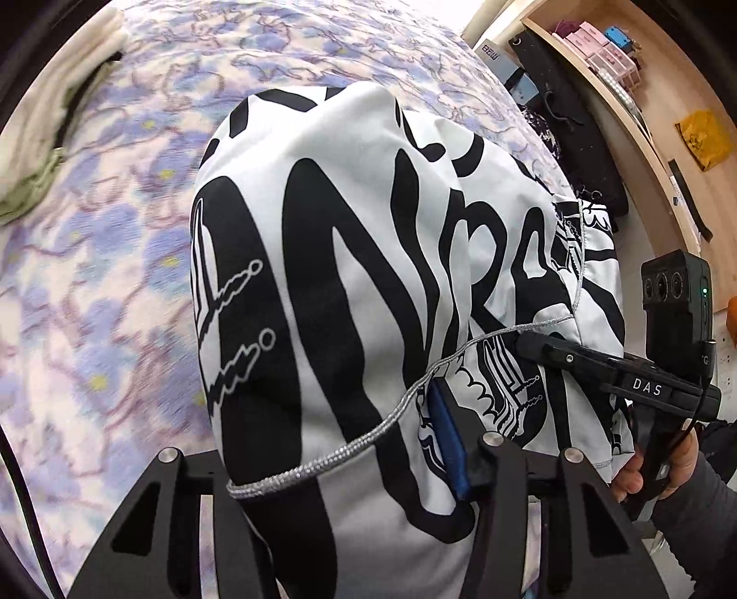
1. The black bag located at (576, 138) — depth? In centimeters, please.
Approximately 57.3 centimeters.
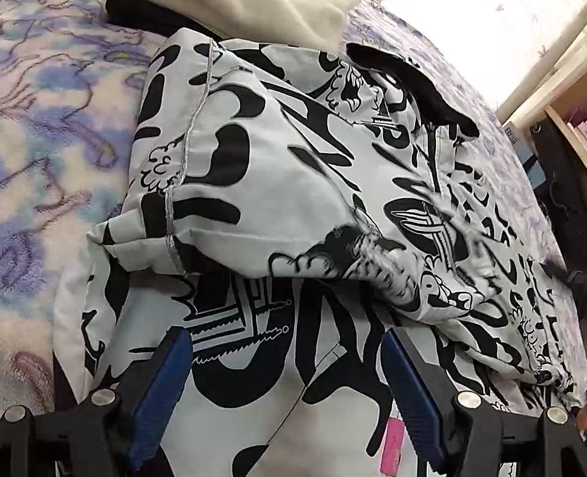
2. The small pink tag located at (392, 448) — depth? In centimeters, please.
Approximately 15.4 centimeters.
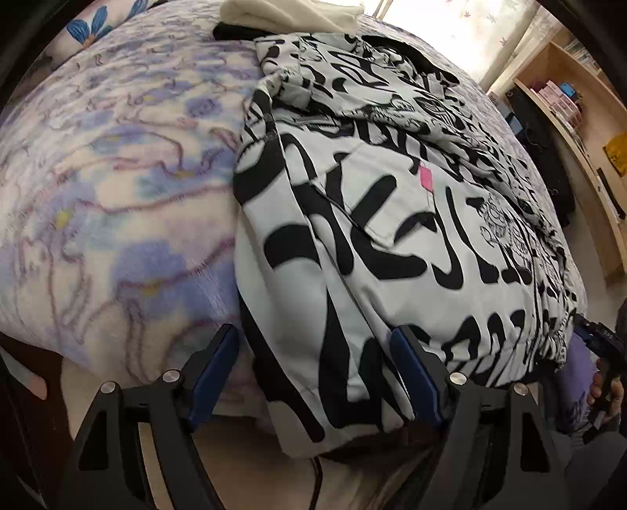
3. The spot at (315, 124) — depth? In centimeters, please.
Approximately 20.0 centimeters.
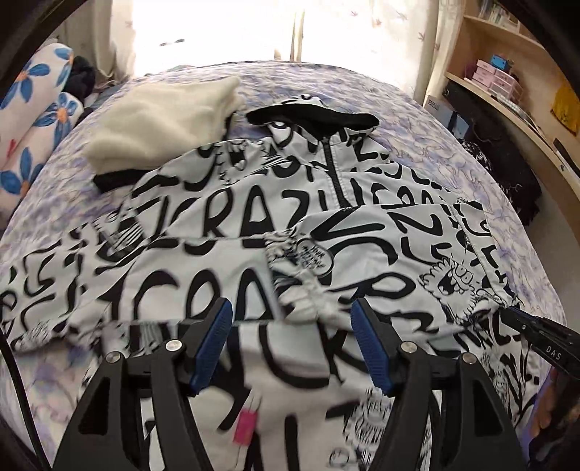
4. The spot at (255, 180) — depth? In centimeters, please.
Approximately 31.5 centimeters.
